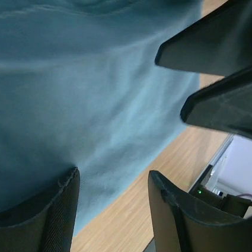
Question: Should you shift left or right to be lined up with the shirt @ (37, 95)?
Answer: left

